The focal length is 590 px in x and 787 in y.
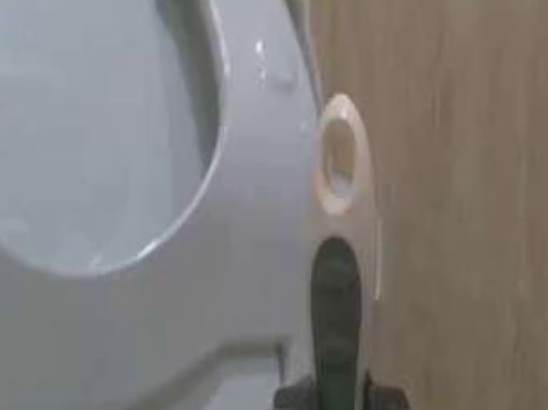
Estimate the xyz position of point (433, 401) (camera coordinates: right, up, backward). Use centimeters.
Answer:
(20.8, -19.3, -74.6)

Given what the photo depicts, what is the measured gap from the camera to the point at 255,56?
457mm

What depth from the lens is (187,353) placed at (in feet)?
1.284

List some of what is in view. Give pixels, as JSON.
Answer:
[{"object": "slim white handle", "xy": [342, 167]}]

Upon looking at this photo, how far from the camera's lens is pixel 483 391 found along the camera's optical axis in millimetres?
683

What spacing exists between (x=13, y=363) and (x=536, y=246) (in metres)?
0.538

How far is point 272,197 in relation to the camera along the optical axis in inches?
16.93

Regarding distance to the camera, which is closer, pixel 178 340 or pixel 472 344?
pixel 178 340

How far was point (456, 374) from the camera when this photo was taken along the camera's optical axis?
0.716 meters

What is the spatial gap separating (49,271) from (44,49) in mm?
154

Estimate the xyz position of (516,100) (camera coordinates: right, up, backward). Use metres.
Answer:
(0.287, 0.093, -0.673)

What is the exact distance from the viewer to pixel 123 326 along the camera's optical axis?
1.208ft

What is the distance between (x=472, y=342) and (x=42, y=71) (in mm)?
528

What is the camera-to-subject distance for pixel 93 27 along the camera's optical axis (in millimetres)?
464

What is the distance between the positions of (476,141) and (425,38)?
0.145 meters

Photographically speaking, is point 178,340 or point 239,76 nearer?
point 178,340

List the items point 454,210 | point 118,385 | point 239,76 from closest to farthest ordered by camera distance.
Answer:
point 118,385 → point 239,76 → point 454,210

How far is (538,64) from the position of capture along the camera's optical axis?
65.4 cm
